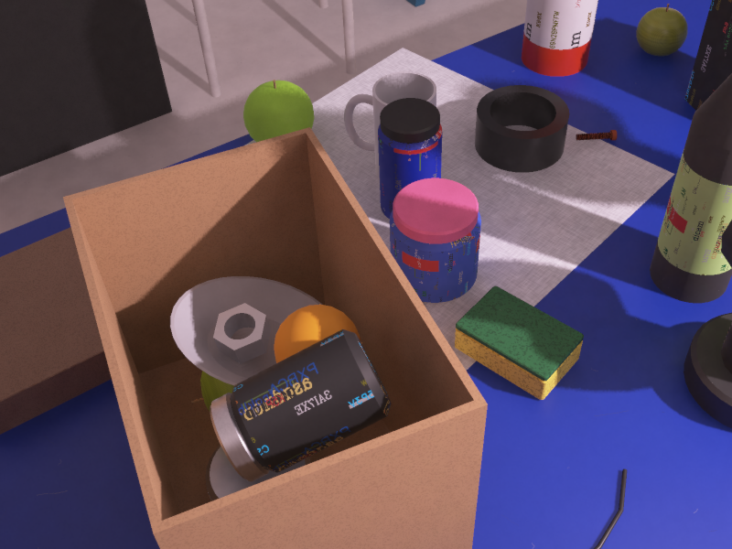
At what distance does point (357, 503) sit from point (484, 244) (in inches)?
17.46

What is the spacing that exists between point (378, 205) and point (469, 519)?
440 mm

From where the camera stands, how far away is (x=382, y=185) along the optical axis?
908mm

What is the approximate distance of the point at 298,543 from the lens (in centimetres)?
52.3

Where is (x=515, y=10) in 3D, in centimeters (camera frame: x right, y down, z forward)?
(45.3, -79.9, 258.5)

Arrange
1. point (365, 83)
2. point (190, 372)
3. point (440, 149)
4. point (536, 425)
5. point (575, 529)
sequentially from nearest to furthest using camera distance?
point (575, 529) < point (536, 425) < point (190, 372) < point (440, 149) < point (365, 83)

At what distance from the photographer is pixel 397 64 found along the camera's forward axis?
3.782 feet

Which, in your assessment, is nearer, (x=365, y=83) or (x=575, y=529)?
(x=575, y=529)

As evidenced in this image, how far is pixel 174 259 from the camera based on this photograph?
72.5 centimetres

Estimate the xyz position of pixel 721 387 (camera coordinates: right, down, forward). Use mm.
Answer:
(302, 96, 727)

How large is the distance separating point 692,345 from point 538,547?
23.6 centimetres

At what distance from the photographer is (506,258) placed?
0.89 m

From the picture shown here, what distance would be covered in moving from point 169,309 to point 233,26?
2.00 metres

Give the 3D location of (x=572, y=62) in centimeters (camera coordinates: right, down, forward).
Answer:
(26.7, -27.4, 110.6)

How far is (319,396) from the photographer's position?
1.753 feet

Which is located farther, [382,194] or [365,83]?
[365,83]

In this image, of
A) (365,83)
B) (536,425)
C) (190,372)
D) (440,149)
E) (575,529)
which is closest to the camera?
(575,529)

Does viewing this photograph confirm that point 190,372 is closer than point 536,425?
No

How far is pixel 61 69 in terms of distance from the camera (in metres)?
2.04

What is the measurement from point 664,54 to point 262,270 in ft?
2.17

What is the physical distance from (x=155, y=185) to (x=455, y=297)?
1.061 ft

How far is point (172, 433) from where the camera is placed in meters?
0.75

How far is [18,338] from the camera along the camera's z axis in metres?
0.79
